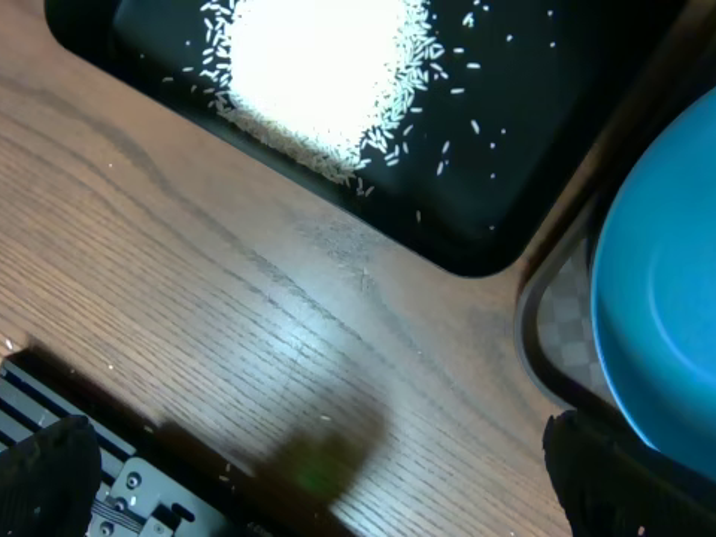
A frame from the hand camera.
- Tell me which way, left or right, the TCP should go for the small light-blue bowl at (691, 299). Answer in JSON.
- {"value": "right"}
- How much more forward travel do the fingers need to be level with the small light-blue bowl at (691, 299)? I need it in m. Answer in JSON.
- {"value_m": 0.138}
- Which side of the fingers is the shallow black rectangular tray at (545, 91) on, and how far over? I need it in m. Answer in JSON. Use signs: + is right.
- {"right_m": 0.114}
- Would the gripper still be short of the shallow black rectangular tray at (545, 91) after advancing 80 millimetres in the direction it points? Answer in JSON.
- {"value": true}
